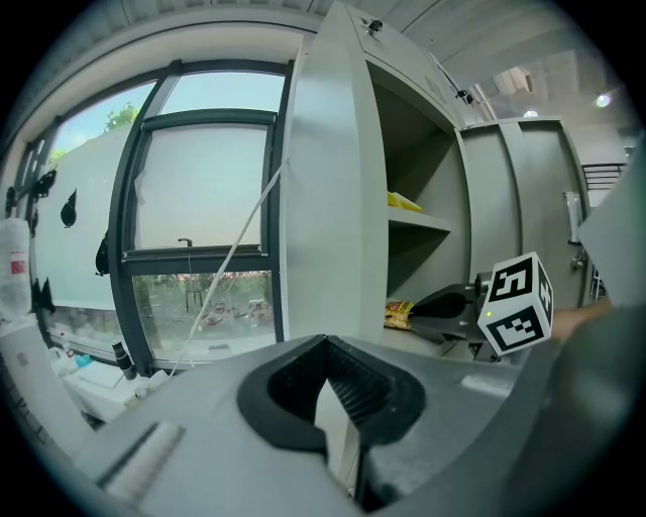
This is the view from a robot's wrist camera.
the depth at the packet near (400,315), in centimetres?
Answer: 26.0 cm
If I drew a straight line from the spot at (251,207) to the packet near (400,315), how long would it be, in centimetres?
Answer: 79.9 cm
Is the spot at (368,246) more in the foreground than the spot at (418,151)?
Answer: yep
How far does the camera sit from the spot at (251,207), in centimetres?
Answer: 73.0 cm
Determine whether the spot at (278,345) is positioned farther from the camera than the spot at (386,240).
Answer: nope
